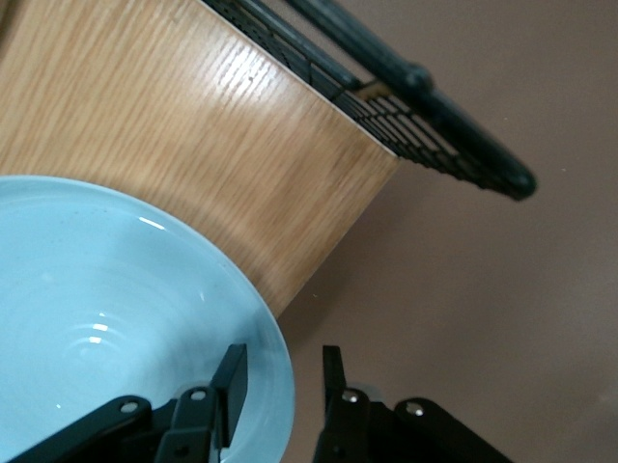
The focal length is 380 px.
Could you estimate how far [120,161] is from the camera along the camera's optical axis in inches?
5.75

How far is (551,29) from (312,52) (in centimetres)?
27.3

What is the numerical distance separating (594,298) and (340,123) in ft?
1.094

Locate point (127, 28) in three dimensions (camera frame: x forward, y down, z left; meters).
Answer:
(0.133, -0.074, 0.066)

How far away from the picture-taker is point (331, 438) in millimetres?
91

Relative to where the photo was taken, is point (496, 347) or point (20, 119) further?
point (496, 347)

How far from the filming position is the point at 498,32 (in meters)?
0.278

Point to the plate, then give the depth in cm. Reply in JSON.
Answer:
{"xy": [98, 309], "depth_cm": 15.9}

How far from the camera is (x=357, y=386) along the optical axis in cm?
36.7

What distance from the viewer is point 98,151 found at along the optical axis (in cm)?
14.5

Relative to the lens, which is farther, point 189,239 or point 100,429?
point 189,239

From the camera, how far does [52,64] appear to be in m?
0.136

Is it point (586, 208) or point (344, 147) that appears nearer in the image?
point (344, 147)

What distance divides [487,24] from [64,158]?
0.958ft

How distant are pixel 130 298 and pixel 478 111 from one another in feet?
0.914

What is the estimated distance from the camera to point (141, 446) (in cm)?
10.4

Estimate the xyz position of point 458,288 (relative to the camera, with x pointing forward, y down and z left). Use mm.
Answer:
(338, 51, -133)

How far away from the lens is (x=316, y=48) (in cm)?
10.0
